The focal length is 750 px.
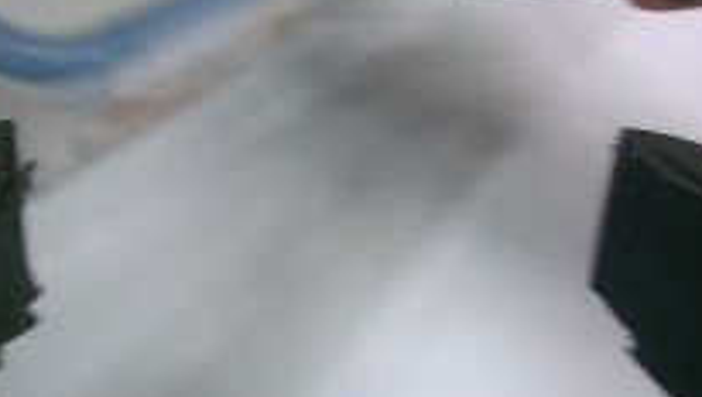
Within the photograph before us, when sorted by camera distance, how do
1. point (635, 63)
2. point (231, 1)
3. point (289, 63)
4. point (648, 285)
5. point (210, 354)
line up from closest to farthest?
point (648, 285), point (231, 1), point (210, 354), point (289, 63), point (635, 63)

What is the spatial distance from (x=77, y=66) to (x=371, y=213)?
0.115 metres

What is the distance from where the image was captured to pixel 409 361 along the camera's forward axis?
0.199 metres

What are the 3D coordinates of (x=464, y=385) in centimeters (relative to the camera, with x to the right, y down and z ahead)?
(2.8, 4.8, 20.2)

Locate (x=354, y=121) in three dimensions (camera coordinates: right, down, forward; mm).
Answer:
(0, -25, 242)

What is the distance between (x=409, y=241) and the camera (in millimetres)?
223

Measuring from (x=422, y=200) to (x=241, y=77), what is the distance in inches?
2.68

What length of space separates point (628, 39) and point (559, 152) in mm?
104

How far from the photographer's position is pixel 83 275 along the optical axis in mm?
170

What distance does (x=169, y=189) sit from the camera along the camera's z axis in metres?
0.195

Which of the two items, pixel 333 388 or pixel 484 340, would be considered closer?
pixel 333 388

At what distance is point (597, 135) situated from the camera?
296 mm

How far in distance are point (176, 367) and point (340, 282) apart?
0.174 feet

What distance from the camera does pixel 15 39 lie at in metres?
0.120

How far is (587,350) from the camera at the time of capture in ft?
0.751

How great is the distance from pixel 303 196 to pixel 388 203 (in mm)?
28

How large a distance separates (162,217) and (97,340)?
0.038m

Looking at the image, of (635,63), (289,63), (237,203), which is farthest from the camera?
(635,63)

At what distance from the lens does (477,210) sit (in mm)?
243

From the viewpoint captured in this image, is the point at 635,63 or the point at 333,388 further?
the point at 635,63

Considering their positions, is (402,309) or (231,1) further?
(402,309)

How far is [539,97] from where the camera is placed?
295 millimetres

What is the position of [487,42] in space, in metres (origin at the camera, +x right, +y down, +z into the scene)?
(0.053, -0.062, 0.302)
